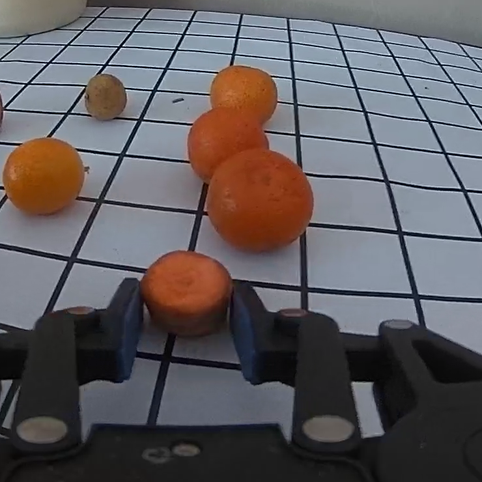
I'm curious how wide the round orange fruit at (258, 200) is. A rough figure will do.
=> 42 millimeters
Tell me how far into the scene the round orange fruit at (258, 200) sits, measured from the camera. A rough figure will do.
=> 182 millimeters
